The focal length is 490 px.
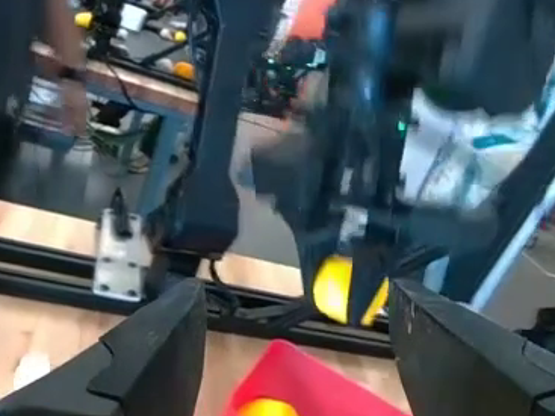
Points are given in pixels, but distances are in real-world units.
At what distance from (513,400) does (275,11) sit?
50.3 centimetres

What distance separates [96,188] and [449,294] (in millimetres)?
2022

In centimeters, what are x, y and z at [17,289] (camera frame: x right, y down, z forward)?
(-27.2, 8.5, 49.8)

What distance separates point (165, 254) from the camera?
538 millimetres

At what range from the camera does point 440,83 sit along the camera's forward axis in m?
0.243

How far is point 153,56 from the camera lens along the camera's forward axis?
159.9 centimetres

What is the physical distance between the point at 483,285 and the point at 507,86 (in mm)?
442

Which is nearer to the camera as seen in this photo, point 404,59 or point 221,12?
point 404,59

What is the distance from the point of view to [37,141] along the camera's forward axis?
7.919 ft

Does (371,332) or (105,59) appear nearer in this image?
(371,332)

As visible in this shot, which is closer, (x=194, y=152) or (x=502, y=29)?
(x=502, y=29)

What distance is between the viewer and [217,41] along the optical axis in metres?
0.488

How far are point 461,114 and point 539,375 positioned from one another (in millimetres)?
203

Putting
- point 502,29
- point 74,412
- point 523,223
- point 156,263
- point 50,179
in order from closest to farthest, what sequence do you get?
point 74,412 < point 502,29 < point 156,263 < point 523,223 < point 50,179

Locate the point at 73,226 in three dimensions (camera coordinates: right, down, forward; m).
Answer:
(-0.275, 0.024, 0.646)

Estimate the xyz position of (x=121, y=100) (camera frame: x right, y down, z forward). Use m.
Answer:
(-0.471, -0.324, 1.467)

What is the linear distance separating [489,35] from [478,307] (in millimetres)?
494

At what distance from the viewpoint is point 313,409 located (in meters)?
0.497

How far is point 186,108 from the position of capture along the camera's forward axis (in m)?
1.517

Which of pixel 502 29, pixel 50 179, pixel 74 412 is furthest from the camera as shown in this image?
pixel 50 179

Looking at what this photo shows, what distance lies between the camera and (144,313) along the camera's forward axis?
0.083m

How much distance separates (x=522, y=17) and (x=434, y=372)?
0.218 meters

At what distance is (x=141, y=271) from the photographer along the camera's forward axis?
0.587 meters
